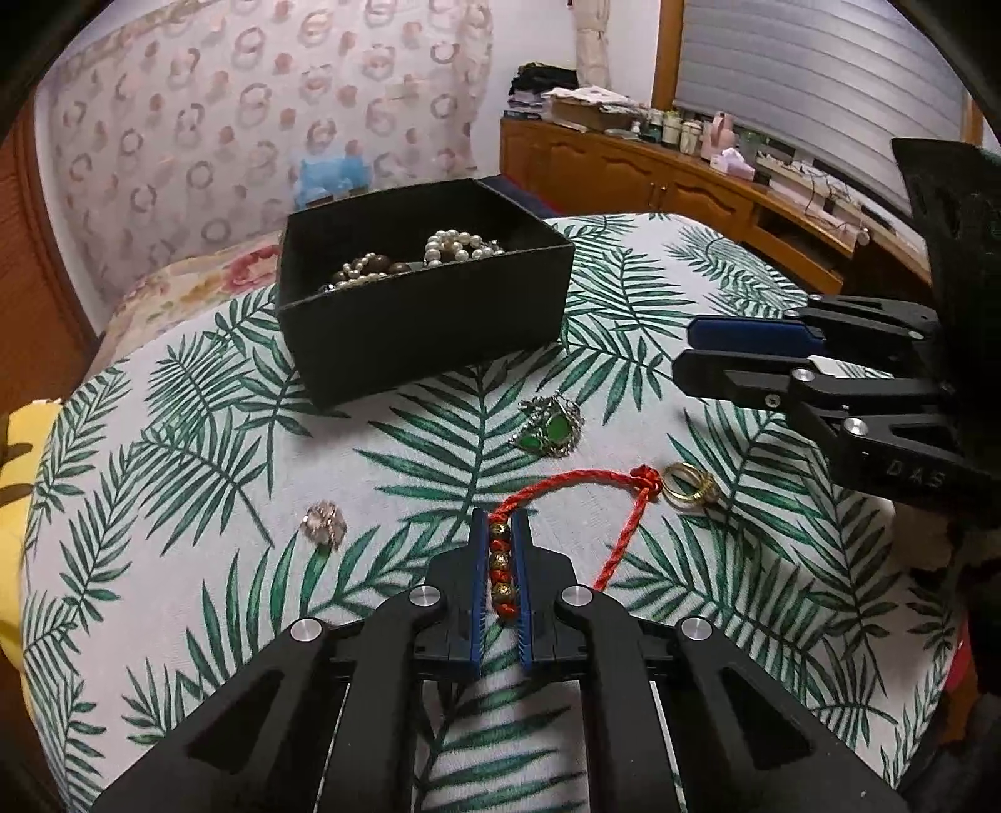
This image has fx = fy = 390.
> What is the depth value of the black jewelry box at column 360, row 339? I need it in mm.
About 145 mm.
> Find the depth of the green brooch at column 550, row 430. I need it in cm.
About 15.4 cm.
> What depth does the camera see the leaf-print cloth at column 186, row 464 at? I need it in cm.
About 13.9 cm.
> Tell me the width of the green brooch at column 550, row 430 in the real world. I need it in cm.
About 2.3 cm.
